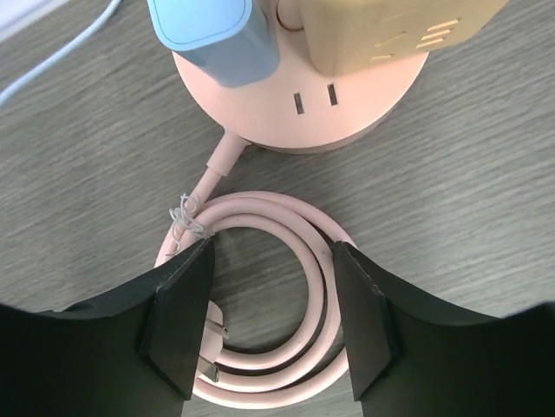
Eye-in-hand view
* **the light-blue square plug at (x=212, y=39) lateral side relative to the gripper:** left
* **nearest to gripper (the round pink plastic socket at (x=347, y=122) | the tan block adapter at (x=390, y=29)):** the round pink plastic socket
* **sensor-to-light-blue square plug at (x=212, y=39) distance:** 8.9 cm
